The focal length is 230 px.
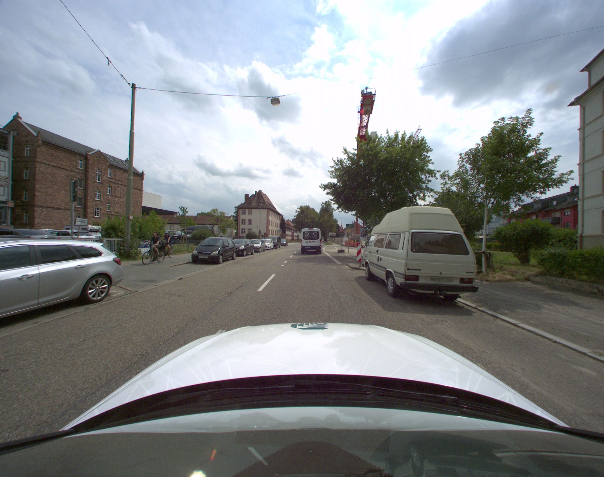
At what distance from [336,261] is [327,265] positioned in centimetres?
263

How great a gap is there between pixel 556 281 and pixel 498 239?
5354 millimetres

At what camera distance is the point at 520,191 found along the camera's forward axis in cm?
807

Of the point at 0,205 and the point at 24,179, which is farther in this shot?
the point at 24,179

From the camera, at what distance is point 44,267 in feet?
14.2

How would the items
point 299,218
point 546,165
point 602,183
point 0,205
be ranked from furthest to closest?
point 299,218
point 0,205
point 602,183
point 546,165

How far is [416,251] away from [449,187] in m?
7.04

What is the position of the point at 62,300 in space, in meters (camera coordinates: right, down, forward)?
(-5.01, 1.29, 4.64)

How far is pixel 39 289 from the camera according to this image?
13.8 feet

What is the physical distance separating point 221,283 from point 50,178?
56.7 metres

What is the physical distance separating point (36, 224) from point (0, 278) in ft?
182

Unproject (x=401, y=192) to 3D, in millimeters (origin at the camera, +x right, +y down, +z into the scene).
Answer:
(7197, -3374, 17087)

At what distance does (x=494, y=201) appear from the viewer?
9723 mm

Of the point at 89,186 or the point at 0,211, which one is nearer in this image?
the point at 0,211

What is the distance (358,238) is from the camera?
5480 centimetres

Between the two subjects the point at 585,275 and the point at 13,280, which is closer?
the point at 13,280

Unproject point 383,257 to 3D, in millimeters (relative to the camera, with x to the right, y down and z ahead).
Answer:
(2312, 608, 6743)

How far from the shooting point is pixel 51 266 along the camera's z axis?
177 inches

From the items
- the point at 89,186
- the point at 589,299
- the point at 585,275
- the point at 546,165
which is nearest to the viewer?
the point at 589,299

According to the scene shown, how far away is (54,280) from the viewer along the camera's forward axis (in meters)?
4.49

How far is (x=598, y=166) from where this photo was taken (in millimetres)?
17459

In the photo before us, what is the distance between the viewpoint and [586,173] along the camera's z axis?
60.9 feet

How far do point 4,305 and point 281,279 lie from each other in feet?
20.8
